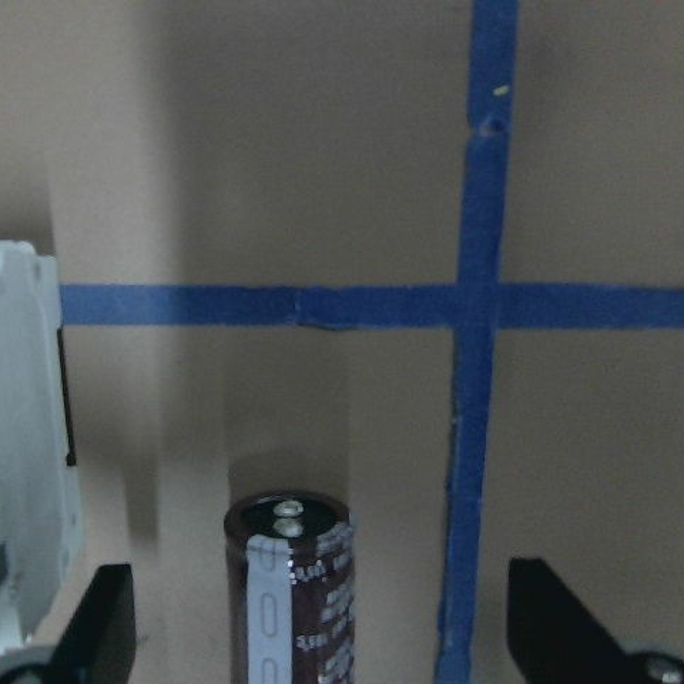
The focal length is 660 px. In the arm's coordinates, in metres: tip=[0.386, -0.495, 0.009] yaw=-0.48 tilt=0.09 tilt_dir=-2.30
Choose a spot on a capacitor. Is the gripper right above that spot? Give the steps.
Capacitor: at (287, 537)
Going straight down, the gripper lands at: (315, 581)
Offset right in the picture ≈ -0.006 m
Offset up in the picture ≈ 0.018 m
Picture right, in the arm's axes = (cos(yaw), sin(yaw)) = (cos(-0.48), sin(-0.48)) = (0.887, -0.462)
Picture up, in the arm's axes = (-sin(yaw), cos(yaw)) = (0.462, 0.887)
Move = offset right × picture right + offset up × picture up = -0.006 × (0.887, -0.462) + 0.018 × (0.462, 0.887) = (0.003, 0.019) m
Goal = tip + move = (0.386, -0.495) + (0.003, 0.019) = (0.389, -0.476) m
Length of the move = √(0.003² + 0.019²) = 0.019 m
Lined up (within 0.02 m)? 0.019 < 0.02, so yes
